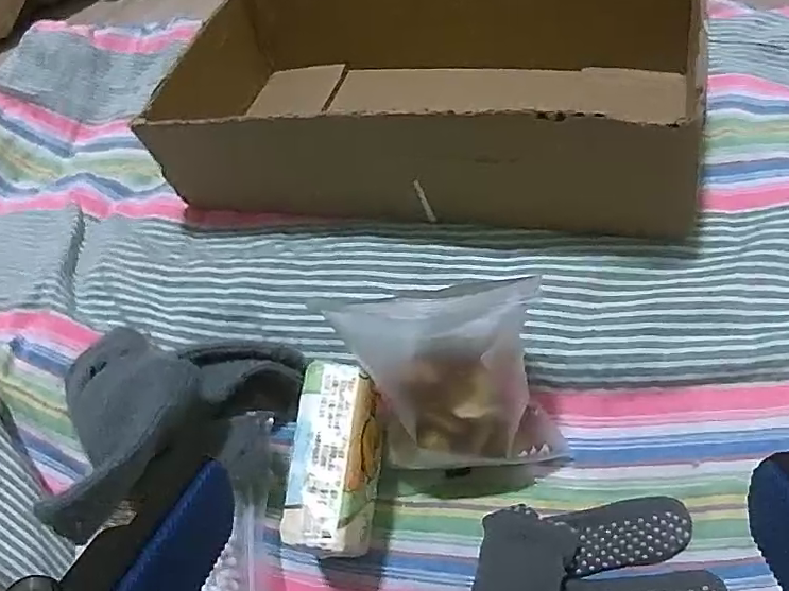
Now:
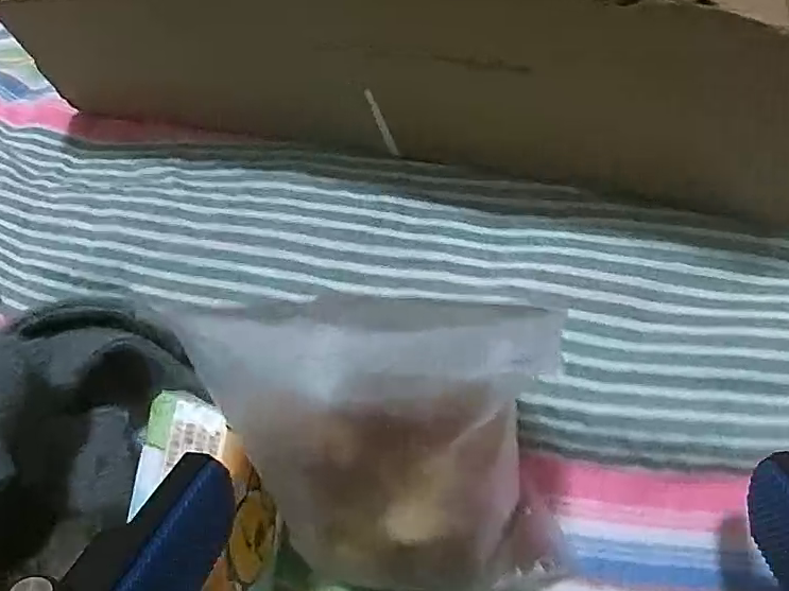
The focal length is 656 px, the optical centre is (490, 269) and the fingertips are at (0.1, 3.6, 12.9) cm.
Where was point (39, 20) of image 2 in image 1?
[178, 139]
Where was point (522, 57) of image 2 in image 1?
[511, 154]
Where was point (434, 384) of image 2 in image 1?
[478, 320]
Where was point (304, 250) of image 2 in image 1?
[383, 280]
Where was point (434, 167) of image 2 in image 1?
[460, 226]
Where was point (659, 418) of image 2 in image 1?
[611, 355]
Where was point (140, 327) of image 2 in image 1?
[274, 357]
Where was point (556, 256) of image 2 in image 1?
[541, 269]
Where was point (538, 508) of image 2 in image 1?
[542, 414]
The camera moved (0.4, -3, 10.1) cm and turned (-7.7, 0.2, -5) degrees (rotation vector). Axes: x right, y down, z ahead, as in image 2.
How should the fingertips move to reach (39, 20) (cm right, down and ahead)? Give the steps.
Same point in image 1: (178, 139)
Lens distortion: too large to triangulate
Depth by eye ≈ 15.5 cm
Right of the camera ≈ -13.8 cm
Down from the camera ≈ -7.6 cm
From the fingertips = (right, down, depth) − fingertips = (-13.8, -7.6, 15.5) − (0.1, 3.6, 12.9) = (-13.9, -11.2, 2.6) cm
Between the fingers? no
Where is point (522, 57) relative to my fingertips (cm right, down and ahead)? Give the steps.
Same point in image 1: (511, 154)
Lens distortion: small
Corrected for the turn = (511, 154) rotated by (7.7, -0.2, 5) degrees = (524, 63)
Shift in y = 63 − 57 = 6 px, too small to triangulate
Depth by eye ≈ 12.8 cm
Right of the camera ≈ 0.6 cm
Down from the camera ≈ -4.3 cm
From the fingertips = (right, down, depth) − fingertips = (0.6, -4.3, 12.8) − (0.1, 3.6, 12.9) = (0.5, -7.9, -0.1) cm
Between the fingers? no
